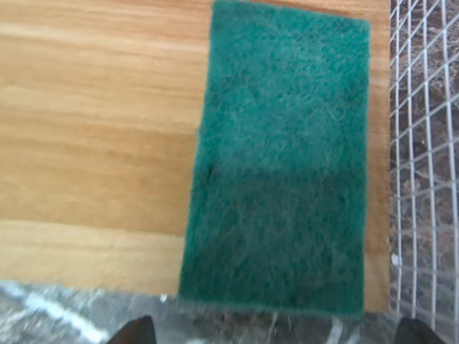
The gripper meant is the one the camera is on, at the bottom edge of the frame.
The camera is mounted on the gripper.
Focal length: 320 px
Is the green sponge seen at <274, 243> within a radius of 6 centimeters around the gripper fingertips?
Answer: Yep
